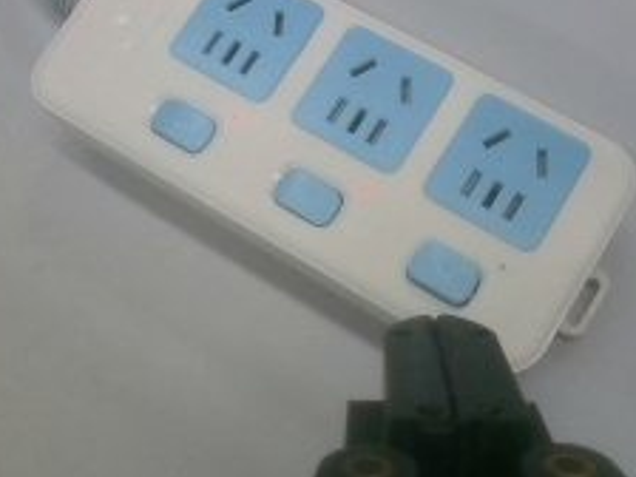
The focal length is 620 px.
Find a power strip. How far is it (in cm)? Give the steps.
Position in the image: (413, 180)
Endpoints: (273, 251), (390, 27)
Size in the image = √((390 - 273)² + (251 - 27)²) = 253 px
Real size ≈ 7.1 cm
Depth = focal length × real size / size in the image = 620 × 7.1 / 253 = 17.4 cm
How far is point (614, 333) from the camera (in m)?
0.18
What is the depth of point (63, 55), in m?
0.18
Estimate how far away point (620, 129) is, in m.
0.19
